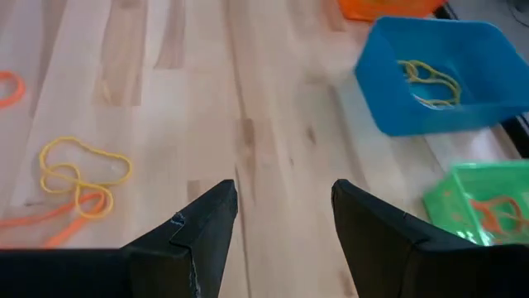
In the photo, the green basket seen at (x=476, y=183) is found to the right of the gripper.
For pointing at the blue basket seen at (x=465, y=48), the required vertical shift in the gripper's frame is up.
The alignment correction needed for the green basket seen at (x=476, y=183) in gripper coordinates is 20 cm to the right and 7 cm down.
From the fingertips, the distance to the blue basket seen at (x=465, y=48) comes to 40 cm.
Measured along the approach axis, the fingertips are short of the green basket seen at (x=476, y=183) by 14 cm.
